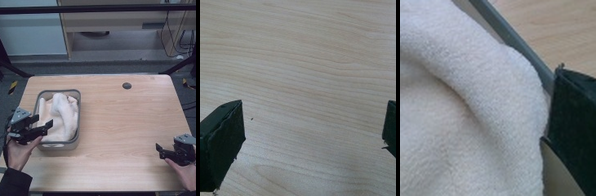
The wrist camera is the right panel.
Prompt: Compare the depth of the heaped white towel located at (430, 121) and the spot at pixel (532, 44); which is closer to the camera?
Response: the heaped white towel located at (430, 121)

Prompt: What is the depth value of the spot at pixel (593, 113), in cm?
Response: 8.9cm

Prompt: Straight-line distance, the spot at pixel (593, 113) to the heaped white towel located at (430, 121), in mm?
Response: 120mm

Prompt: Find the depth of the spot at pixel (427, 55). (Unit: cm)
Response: 19.3cm

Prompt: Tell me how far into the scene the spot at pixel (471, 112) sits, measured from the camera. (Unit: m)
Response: 0.202m

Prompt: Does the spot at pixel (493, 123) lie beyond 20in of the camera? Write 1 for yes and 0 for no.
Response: 0

